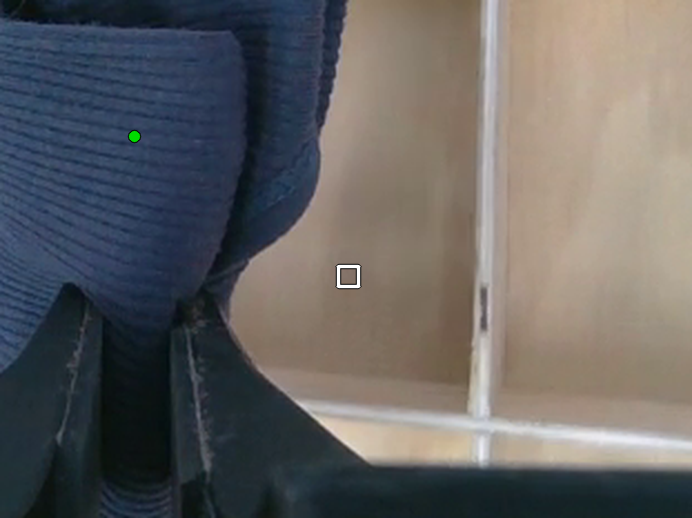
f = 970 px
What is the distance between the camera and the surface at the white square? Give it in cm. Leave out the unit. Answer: 25.1
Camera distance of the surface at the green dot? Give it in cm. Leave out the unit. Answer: 11.5
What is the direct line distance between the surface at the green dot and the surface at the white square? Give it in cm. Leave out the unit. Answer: 14.0
